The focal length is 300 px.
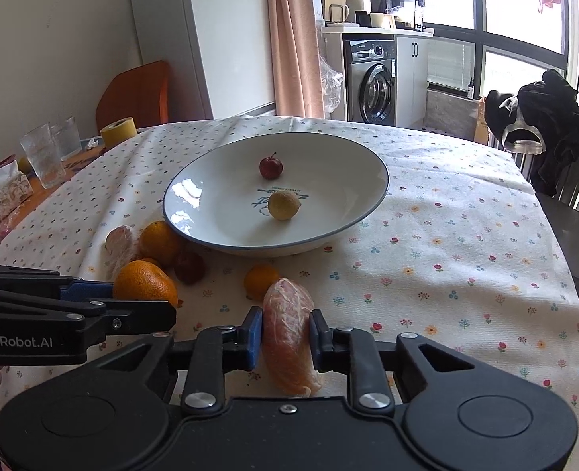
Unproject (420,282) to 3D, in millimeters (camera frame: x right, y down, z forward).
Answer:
(96, 34, 201)

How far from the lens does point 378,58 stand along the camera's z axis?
1.606m

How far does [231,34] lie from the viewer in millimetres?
936

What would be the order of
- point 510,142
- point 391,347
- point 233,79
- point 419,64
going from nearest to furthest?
1. point 391,347
2. point 510,142
3. point 233,79
4. point 419,64

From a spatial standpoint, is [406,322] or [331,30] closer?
[406,322]

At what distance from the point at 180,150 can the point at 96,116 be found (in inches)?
43.05

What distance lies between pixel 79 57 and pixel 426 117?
108.88 inches

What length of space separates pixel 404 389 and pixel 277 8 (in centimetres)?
135.4

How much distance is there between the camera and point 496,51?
168.5 cm

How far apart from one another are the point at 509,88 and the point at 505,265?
2.707 meters

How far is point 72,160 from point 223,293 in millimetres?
650

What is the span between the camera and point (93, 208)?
1.143ft

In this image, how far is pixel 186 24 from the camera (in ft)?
2.731

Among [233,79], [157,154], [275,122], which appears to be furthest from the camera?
[233,79]

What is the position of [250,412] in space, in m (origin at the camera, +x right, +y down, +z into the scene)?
(-0.008, 0.036, 0.053)

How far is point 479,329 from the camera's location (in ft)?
0.538

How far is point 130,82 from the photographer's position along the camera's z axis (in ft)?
3.526

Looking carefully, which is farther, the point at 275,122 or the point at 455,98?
the point at 455,98

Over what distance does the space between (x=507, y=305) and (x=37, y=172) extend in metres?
0.752

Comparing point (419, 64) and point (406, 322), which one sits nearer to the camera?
point (406, 322)

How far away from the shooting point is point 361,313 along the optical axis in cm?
19.1

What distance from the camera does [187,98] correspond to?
106.3 cm

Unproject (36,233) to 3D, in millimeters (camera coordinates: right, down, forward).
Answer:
(-373, -6, 321)
